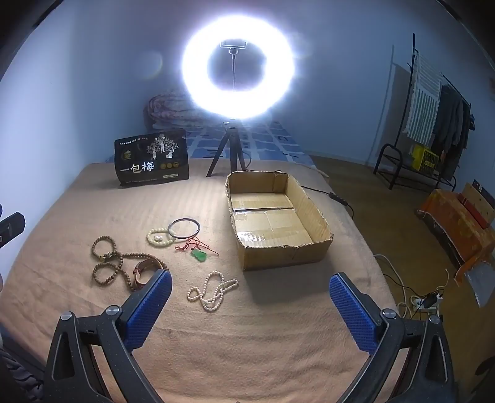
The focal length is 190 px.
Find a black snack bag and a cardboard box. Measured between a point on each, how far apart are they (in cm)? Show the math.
Black snack bag: at (157, 157), depth ≈ 50.6 cm
Cardboard box: at (279, 227), depth ≈ 41.5 cm
Gap in the image plane ≈ 39.6 cm
Depth gap = 50.6 - 41.5 = 9.1 cm
Distance = √(gap in the image plane² + depth gap²) = √(39.6² + 9.1²) = 40.6 cm
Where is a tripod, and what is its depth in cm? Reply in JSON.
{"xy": [231, 136], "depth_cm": 49.7}
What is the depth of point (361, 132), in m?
1.668
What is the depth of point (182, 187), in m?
0.527
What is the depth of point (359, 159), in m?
1.866
